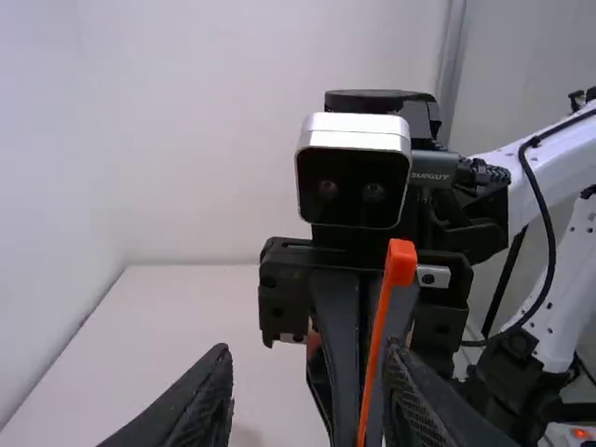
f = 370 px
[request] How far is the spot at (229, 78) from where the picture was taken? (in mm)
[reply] 807 millimetres.
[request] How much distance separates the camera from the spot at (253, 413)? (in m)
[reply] 0.559 metres.
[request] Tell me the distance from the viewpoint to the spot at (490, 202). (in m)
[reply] 0.266 metres.
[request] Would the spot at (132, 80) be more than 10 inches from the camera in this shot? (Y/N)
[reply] Y.
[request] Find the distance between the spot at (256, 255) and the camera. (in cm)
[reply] 98.8 centimetres.
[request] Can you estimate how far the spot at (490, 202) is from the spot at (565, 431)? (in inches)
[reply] 17.8 inches.
